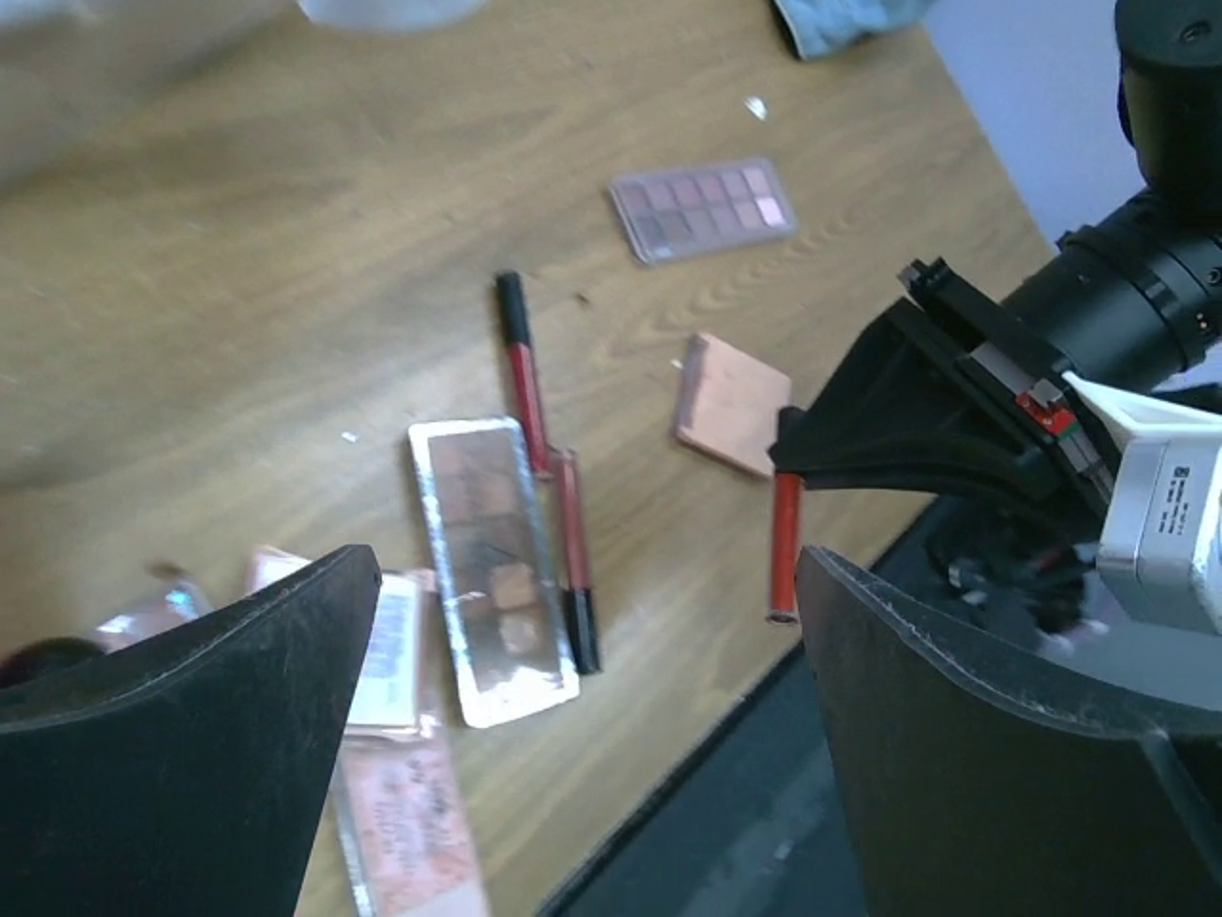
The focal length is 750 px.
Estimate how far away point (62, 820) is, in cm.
6.6
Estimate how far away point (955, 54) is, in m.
0.669
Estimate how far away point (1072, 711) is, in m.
0.068
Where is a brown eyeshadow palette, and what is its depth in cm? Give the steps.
Location: (491, 570)
Edges: (466, 420), (524, 717)
Span in pixels = √((524 − 466)² + (717 − 420)²) = 303 px
True span ≈ 13.1 cm
Distance from the camera = focal length × true span / span in pixels = 750 × 13.1 / 303 = 32.4 cm
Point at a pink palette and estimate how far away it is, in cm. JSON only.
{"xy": [701, 209], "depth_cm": 44.9}
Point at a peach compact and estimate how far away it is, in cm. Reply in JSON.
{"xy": [730, 402], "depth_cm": 41.3}
